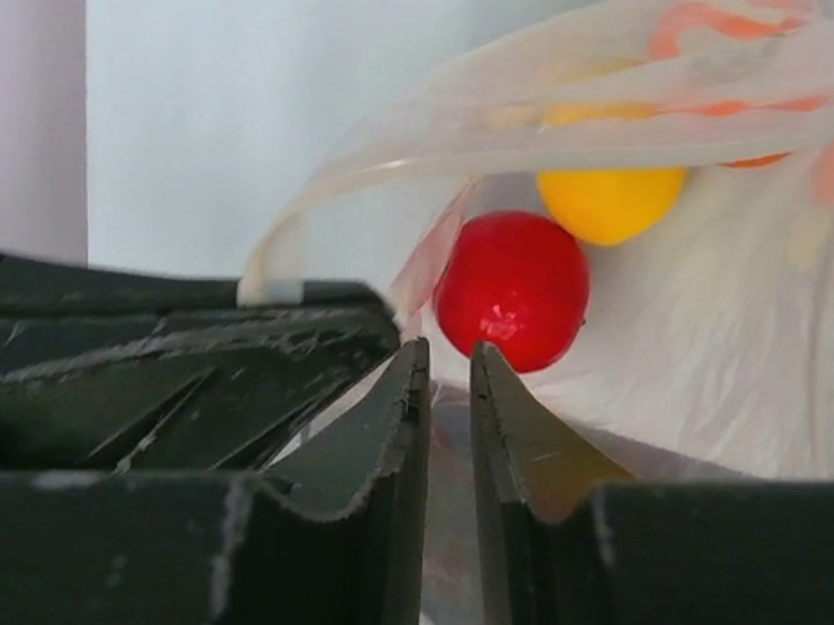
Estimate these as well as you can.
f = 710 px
Which side edge of the image, left or right, would the fruit at pixel (604, 205) reach first if pushed sideways along the shortest route out?
right
From the middle of the image, which direction, left or right, should a sideways sweep go so that it reaches the border having never met the fruit at pixel (604, 205)?
left
